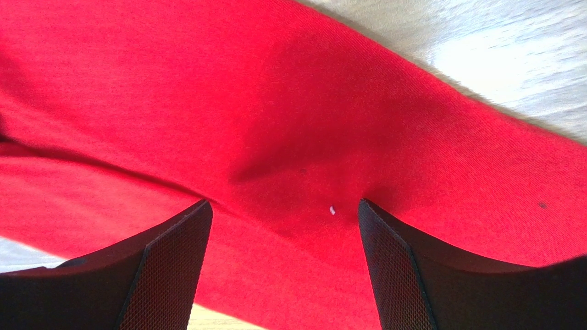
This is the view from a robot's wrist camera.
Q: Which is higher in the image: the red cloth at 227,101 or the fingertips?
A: the red cloth at 227,101
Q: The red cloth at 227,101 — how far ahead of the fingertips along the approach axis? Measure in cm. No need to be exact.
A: 3 centimeters
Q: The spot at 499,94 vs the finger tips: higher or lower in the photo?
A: higher
